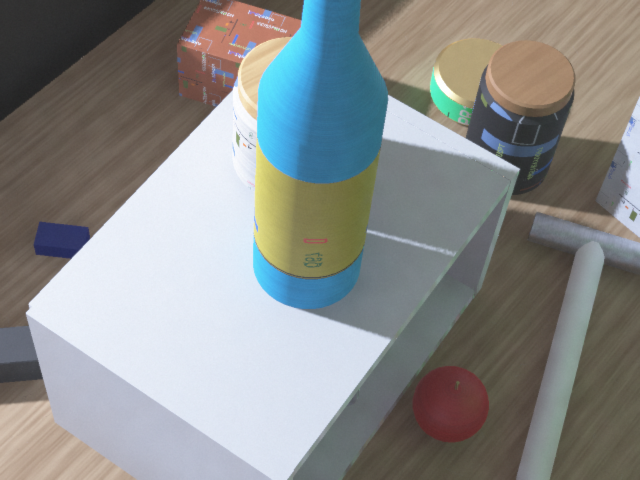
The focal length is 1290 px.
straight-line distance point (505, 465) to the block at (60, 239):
41 centimetres
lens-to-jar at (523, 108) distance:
106 centimetres
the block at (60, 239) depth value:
109 centimetres
